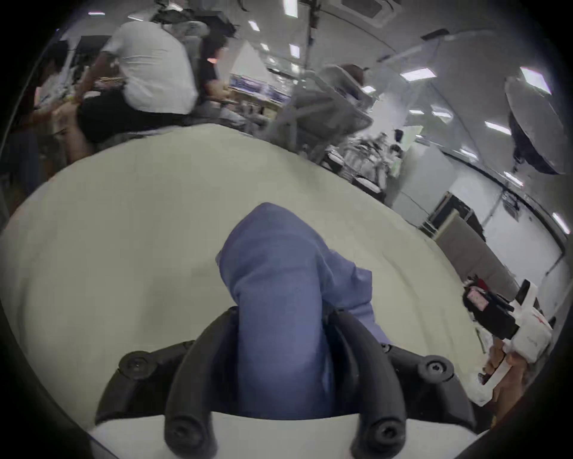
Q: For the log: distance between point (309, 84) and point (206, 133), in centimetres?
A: Approximately 54.0 cm.
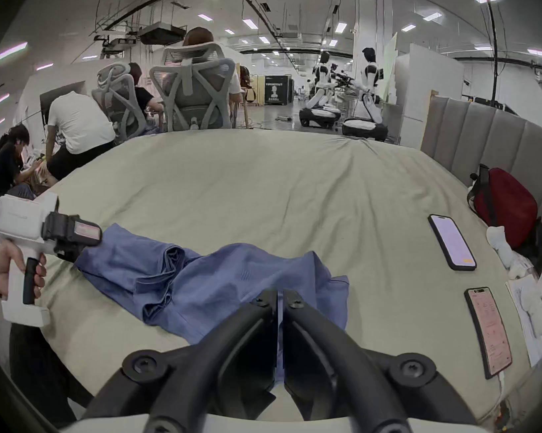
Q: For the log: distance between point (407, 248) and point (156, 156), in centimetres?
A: Approximately 88.3 cm.
